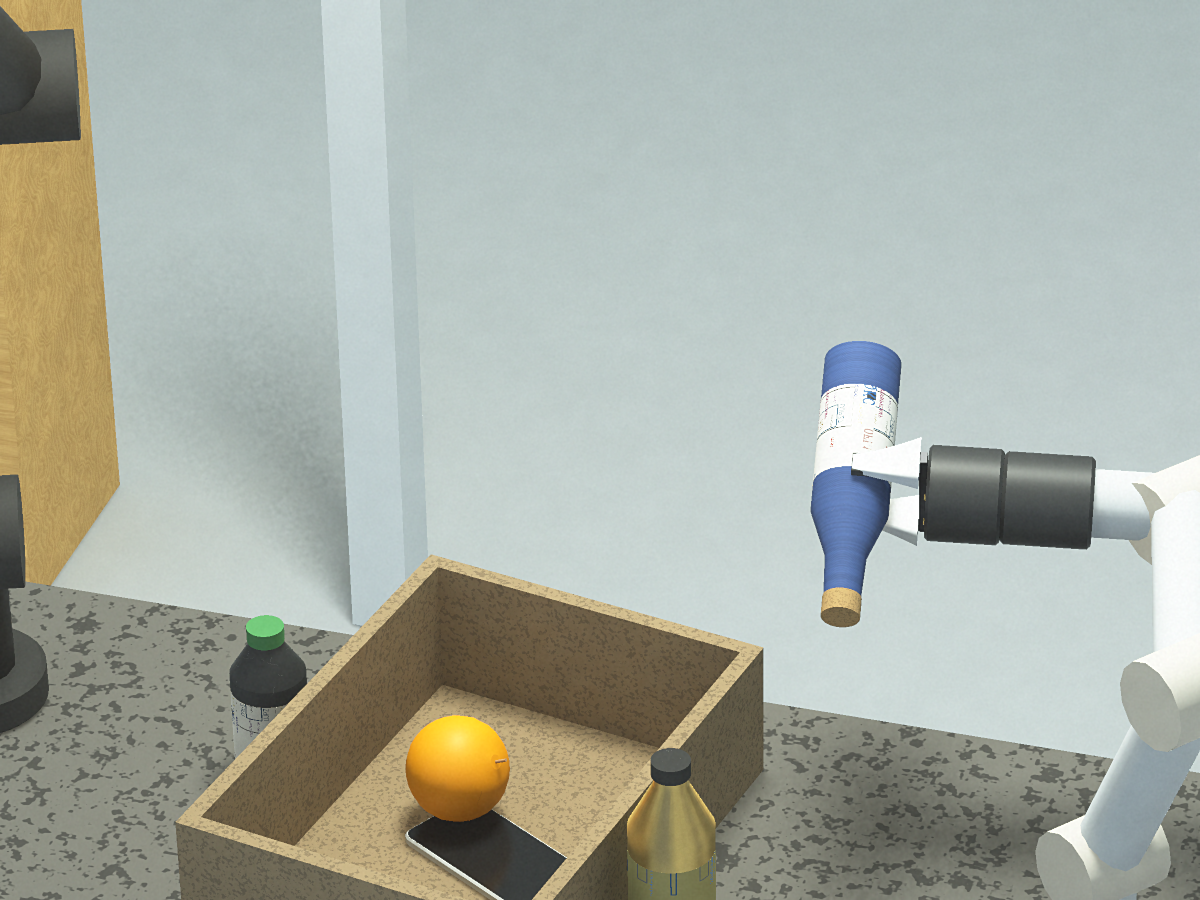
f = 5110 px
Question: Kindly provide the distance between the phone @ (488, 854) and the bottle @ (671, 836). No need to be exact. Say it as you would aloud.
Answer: twenty-six centimetres

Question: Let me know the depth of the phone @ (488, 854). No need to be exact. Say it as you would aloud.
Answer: four hundred centimetres

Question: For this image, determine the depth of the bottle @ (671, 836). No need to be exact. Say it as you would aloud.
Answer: three hundred seventy-nine centimetres

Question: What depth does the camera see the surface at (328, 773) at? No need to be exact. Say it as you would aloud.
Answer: four hundred five centimetres

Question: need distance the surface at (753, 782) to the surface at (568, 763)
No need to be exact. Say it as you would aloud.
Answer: fifteen centimetres

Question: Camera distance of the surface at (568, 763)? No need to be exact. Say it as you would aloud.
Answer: four hundred eleven centimetres

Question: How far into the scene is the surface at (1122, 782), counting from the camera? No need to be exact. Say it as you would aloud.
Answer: three hundred sixty-seven centimetres

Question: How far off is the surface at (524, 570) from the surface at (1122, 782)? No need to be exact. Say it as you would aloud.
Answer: two hundred nine centimetres

